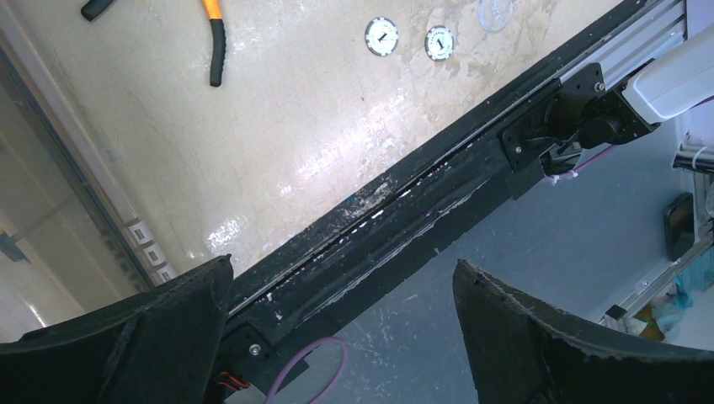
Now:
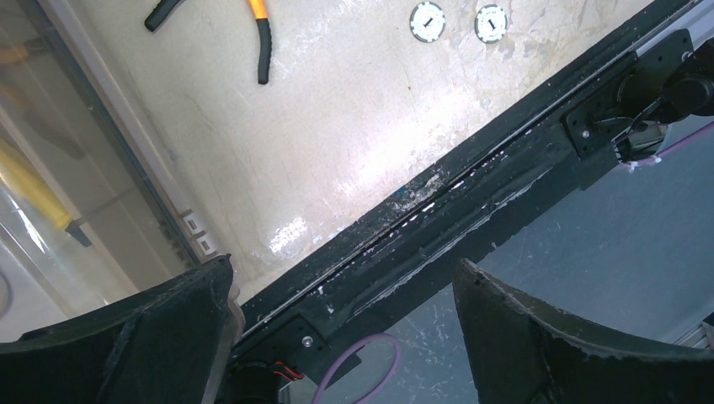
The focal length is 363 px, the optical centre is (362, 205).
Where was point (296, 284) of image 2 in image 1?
[244, 292]
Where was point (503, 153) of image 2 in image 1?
[447, 164]
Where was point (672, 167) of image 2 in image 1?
[585, 182]
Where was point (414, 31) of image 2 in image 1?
[369, 44]
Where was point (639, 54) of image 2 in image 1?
[562, 81]
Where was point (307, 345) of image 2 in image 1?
[255, 353]
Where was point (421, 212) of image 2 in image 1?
[370, 219]
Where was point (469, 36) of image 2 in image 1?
[419, 53]
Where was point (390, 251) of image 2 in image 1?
[339, 257]
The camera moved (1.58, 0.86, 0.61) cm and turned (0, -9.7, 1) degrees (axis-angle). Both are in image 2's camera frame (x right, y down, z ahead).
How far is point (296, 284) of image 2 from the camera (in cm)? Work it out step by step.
In image 1: (244, 292)
Lens distortion: small
Corrected for the turn = (244, 292) rotated by (0, 9.7, -1) degrees = (310, 290)
Disparity in x = 310 - 296 = 14 px
Pixels from centre = 310 - 362 = -52 px
Depth = (focal length * move right - pixels from centre * move ahead) / disparity = (363 * 1.58 - (-52) * 0.61) / 14 = (573.54 - (-31.72)) / 14 = 605.26 / 14 = 43.2 cm
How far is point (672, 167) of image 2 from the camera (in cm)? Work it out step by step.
In image 1: (585, 182)
Lens distortion: small
Corrected for the turn = (585, 182) rotated by (0, 9.7, -1) degrees = (680, 174)
Disparity in x = 680 - 672 = 8 px, too small to triangulate
Depth by eye ~ 52.3 cm
